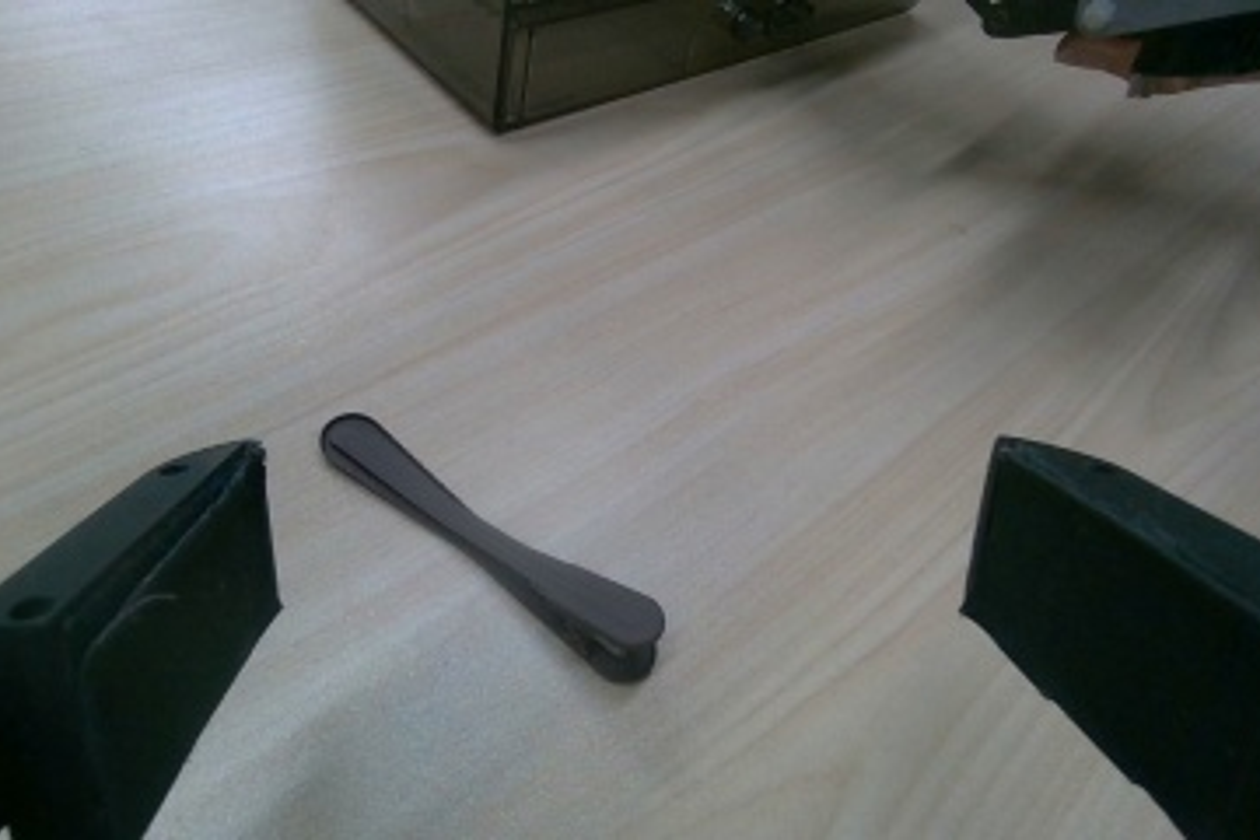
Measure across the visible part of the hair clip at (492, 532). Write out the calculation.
Actual size ≈ 8.1 cm
Endpoints: (345, 417), (657, 661)
Size in the image = sqrt((657 - 345)^2 + (661 - 417)^2) = 396 px
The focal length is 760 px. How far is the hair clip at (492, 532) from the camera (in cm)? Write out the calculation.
Depth = focal length * actual size / size in the image = 760 * 8.1 / 396 = 15.5 cm
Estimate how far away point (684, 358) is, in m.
0.192
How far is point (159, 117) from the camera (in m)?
0.214
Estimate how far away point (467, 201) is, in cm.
21.4
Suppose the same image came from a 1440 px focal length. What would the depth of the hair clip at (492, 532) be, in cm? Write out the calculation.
Depth = focal length * actual size / size in the image = 1440 * 8.1 / 396 = 29.5 cm
